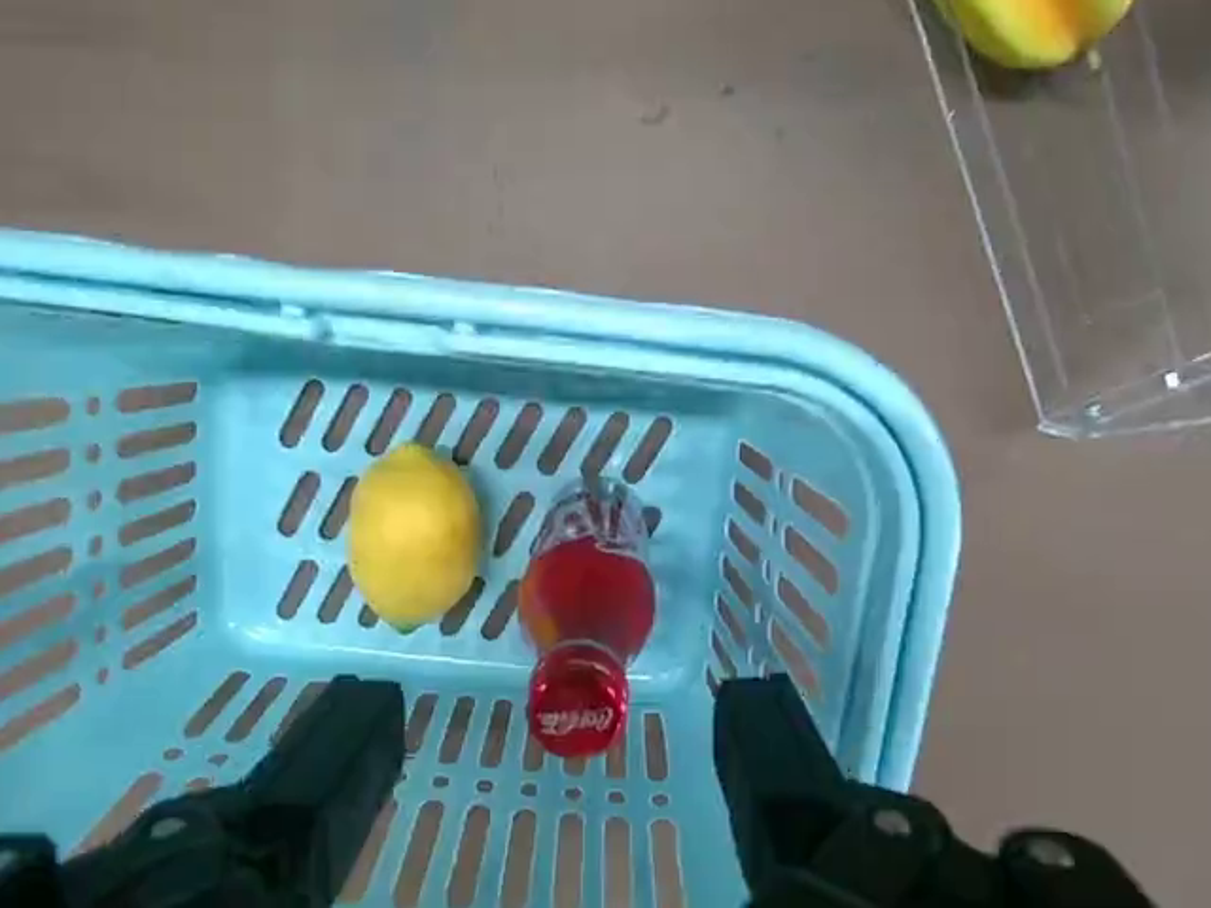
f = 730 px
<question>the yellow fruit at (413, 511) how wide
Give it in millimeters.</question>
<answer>About 57 mm, judging by the image.</answer>
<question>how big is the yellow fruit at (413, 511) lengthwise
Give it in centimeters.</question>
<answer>8.3 cm end to end.</answer>
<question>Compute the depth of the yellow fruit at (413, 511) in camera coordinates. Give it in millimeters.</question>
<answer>About 319 mm from the camera.</answer>
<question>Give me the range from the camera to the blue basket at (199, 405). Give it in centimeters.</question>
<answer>34.7 cm.</answer>
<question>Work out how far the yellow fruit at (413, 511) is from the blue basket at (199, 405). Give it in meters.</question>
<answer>Best guess: 0.124 m.</answer>
